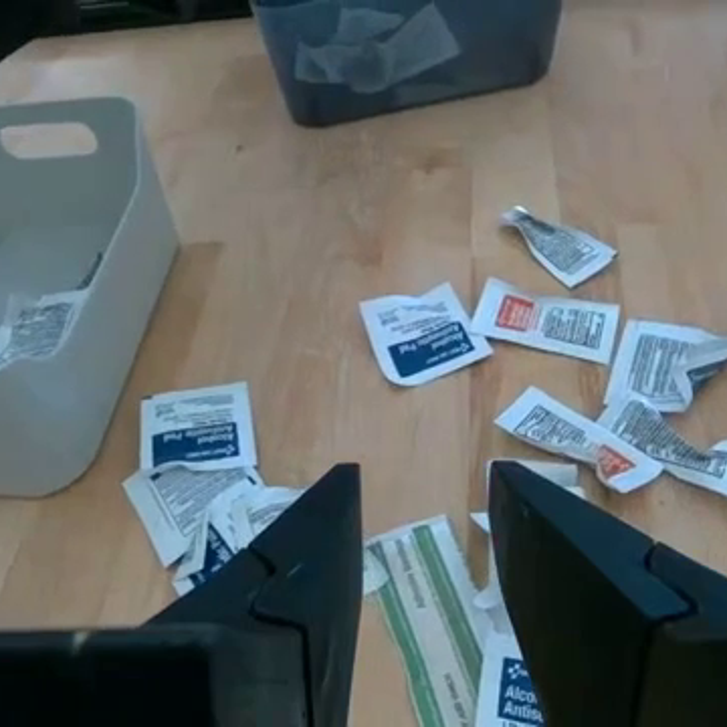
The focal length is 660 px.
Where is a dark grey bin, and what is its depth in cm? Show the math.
Location: (374, 57)
Opposite edges: (273, 63), (548, 63)
Apparent span = 548 - 273 = 275 px
Actual span ≈ 17.6 cm
Distance from the camera = focal length * actual span / apparent span = 660 * 17.6 / 275 = 42.2 cm
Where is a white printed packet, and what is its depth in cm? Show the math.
Location: (427, 346)
Opposite edges: (374, 349), (468, 317)
Apparent span = sqrt((468 - 374)^2 + (349 - 317)^2) = 99 px
Actual span ≈ 4.8 cm
Distance from the camera = focal length * actual span / apparent span = 660 * 4.8 / 99 = 32.0 cm
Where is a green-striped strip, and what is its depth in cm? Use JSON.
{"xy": [390, 598], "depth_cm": 23.7}
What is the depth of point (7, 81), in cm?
54.3
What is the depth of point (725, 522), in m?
0.237
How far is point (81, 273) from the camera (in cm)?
36.9
